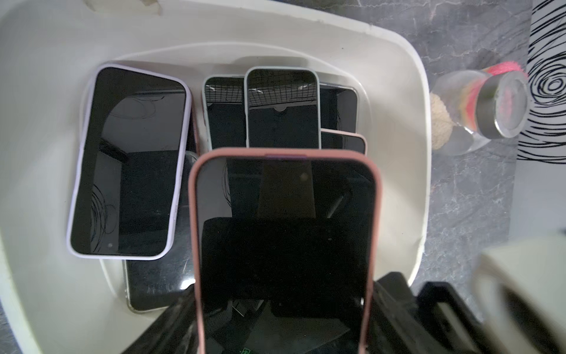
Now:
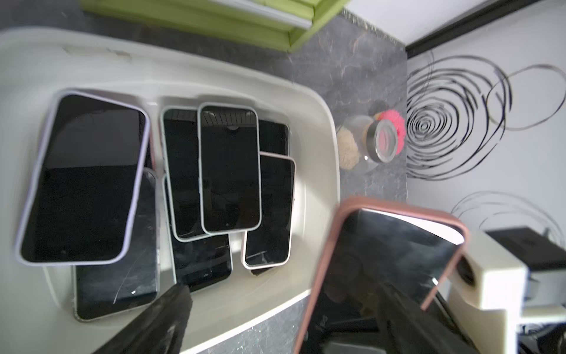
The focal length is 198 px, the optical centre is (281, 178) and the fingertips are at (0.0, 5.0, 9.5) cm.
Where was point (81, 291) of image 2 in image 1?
[133, 283]
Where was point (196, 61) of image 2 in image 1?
[241, 4]
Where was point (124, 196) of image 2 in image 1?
[166, 185]
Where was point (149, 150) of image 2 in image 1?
[192, 130]
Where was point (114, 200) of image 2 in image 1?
[156, 189]
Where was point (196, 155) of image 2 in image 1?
[243, 136]
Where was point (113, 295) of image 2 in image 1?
[163, 288]
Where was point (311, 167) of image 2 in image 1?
[386, 149]
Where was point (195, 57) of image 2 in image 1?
out of view
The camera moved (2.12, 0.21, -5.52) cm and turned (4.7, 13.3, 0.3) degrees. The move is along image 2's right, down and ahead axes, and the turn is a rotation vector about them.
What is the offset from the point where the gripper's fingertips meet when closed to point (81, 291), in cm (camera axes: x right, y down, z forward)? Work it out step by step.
Match in image 1: (133, 283)
Lens distortion: small
With the camera's turn undone = (133, 283) rotated by (-4.7, -13.3, -0.3) degrees = (32, 337)
Shift in x = 32 − 81 = -49 px
Pixels from centre = 32 − 281 = -249 px
Depth = (focal length × move right − pixels from centre × move ahead) / shift = (198 × 2.12 − (-249) × (-5.52)) / (-49) = (419.76 − 1374.48) / (-49) = -954.72 / (-49) = 19.5 cm
Right of the camera ≈ -19.8 cm
Down from the camera ≈ 10.5 cm
Offset = (right, down, depth) − fingertips = (-19.8, 10.5, 19.5) − (0.0, 5.0, 9.5) = (-19.8, 5.5, 10.0) cm
Between the fingers? no
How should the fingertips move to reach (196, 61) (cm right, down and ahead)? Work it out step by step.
Match in image 1: (241, 4)
Lens distortion: small
With the camera's turn undone = (241, 4) rotated by (-4.7, -13.3, -0.3) degrees = (194, 20)
Shift in y = 20 − 61 = -41 px
Pixels from centre = 20 − 178 = -158 px
Depth = (focal length × move down − pixels from centre × move ahead) / shift = (198 × 0.21 − (-158) × (-5.52)) / (-41) = (41.58 − 872.16) / (-41) = -830.58 / (-41) = 20.3 cm
Right of the camera ≈ -8.7 cm
Down from the camera ≈ -11.4 cm
Offset = (right, down, depth) − fingertips = (-8.7, -11.4, 20.3) − (0.0, 5.0, 9.5) = (-8.7, -16.4, 10.8) cm
Between the fingers? no
